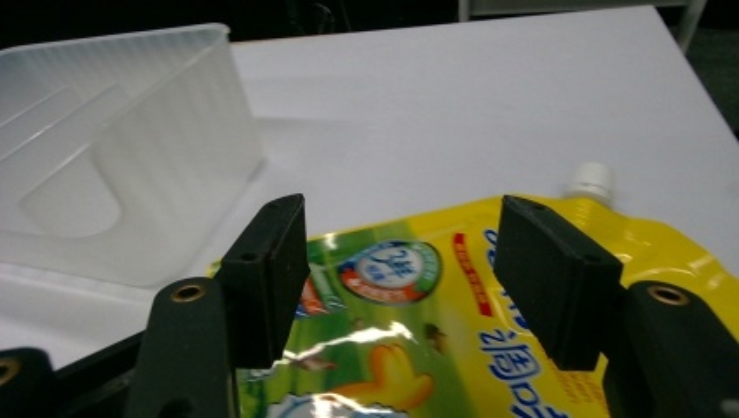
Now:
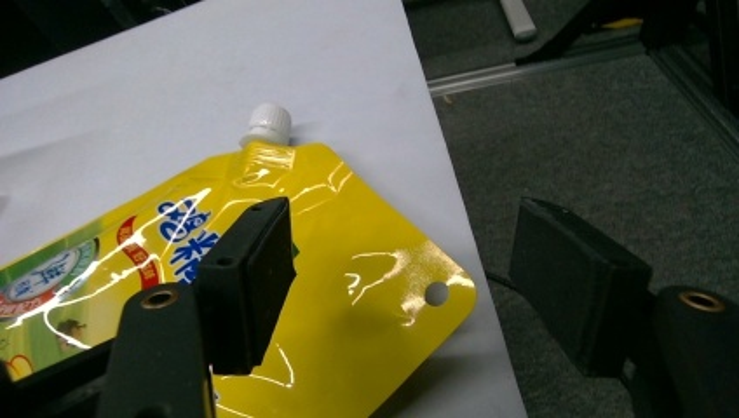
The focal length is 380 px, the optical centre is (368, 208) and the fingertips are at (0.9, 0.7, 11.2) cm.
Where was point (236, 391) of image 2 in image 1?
out of view
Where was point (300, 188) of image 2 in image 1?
[653, 265]
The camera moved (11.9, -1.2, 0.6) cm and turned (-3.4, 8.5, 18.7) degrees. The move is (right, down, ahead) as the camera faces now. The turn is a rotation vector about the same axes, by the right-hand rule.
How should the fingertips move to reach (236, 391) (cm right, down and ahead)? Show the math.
Same point in image 1: out of view, so can't triangulate
Depth by eye ≈ 12.1 cm
Right of the camera = (x - centre x) × depth / focal length = (236 - 368) × 12.1 / 380 = -4.2 cm
Down from the camera = (y - centre y) × depth / focal length = (391 - 208) × 12.1 / 380 = 5.8 cm
Offset = (right, down, depth) - fingertips = (-4.2, 5.8, 12.1) - (0.9, 0.7, 11.2) = (-5.1, 5.1, 0.9) cm
Between the fingers? no
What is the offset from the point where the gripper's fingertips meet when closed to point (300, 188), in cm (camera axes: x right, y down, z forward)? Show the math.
Same point in image 1: (653, 265)
Lens distortion: small
With the camera's turn undone = (653, 265) rotated by (3.4, -8.5, -18.7) degrees = (573, 161)
Parallax in x = 573 - 300 = 273 px
Pixels from centre = 573 - 368 = 205 px
Depth = (focal length × move right - pixels from centre × move ahead) / parallax = (380 × 11.9 - 205 × 0.6) / 273 = (4522 - 123) / 273 = 4399 / 273 = 16.1 cm
Right of the camera = (x - centre x) × depth / focal length = (300 - 368) × 16.1 / 380 = -2.9 cm
Down from the camera = (y - centre y) × depth / focal length = (188 - 208) × 16.1 / 380 = -0.8 cm
Offset = (right, down, depth) - fingertips = (-2.9, -0.8, 16.1) - (0.9, 0.7, 11.2) = (-3.8, -1.5, 4.9) cm
Between the fingers? no
